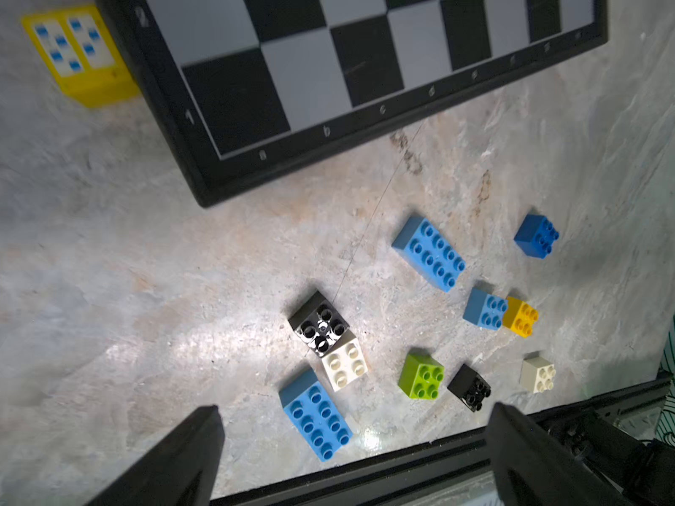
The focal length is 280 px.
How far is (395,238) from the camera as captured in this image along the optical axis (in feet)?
0.791

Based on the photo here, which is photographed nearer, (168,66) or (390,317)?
(168,66)

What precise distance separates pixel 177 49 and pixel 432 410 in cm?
33.5

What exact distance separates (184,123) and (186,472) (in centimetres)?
13.4

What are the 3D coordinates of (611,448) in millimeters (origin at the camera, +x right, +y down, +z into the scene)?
(375, 250, 360)

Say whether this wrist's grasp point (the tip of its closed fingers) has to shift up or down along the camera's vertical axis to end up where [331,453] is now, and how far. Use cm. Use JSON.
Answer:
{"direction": "down", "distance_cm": 9.7}

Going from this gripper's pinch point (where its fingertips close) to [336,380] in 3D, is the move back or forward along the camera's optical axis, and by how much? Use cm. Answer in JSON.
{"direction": "forward", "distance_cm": 12.3}

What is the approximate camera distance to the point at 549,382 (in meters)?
0.324

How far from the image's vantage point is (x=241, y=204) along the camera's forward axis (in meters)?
0.194

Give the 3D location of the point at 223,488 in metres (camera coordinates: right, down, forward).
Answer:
(-0.087, 0.170, 0.221)

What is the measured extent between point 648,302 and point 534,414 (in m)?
0.281

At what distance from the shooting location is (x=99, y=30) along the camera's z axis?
13.4cm

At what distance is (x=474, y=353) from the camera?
300 mm

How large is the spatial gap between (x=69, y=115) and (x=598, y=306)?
0.570 meters

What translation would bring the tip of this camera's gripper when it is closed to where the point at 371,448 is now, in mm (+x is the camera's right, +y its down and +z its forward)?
(27, 123, 173)

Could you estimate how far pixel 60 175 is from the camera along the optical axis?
0.525 feet

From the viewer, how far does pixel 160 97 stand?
0.136 m

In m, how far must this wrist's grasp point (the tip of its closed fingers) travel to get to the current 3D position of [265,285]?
0.131

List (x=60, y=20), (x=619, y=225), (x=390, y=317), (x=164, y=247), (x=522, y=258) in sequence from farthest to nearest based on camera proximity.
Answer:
(x=619, y=225)
(x=522, y=258)
(x=390, y=317)
(x=164, y=247)
(x=60, y=20)

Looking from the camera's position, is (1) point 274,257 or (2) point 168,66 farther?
(1) point 274,257

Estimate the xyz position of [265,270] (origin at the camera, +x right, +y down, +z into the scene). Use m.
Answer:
(-0.051, 0.012, 0.206)

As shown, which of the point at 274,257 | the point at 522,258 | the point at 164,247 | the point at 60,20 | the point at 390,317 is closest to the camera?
the point at 60,20

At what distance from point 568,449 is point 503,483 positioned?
1.494 feet

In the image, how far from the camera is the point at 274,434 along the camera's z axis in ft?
0.752

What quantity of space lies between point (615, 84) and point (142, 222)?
489 mm

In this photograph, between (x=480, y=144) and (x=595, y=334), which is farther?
(x=595, y=334)

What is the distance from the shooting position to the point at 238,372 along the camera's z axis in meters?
0.211
